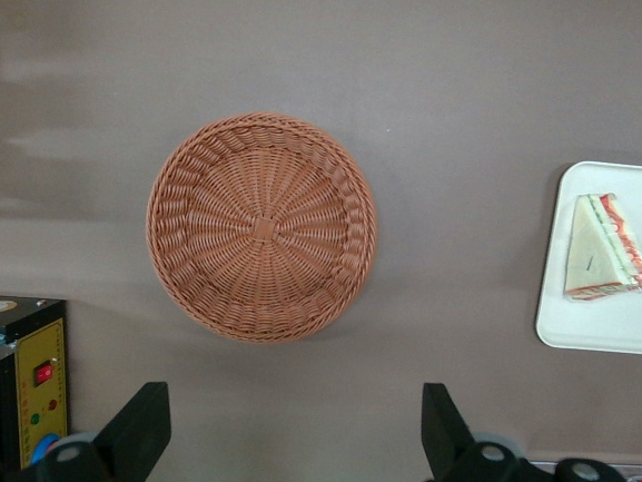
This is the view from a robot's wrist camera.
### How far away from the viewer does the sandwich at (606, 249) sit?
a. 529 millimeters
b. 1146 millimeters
a

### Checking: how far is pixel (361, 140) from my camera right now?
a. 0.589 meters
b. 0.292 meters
a

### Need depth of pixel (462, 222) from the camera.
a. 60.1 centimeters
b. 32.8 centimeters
a

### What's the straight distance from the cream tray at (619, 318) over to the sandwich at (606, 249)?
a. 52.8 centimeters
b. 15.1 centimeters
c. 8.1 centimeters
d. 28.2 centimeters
b

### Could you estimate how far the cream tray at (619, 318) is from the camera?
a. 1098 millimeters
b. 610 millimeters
b

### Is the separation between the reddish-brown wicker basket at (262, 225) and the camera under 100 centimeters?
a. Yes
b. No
a

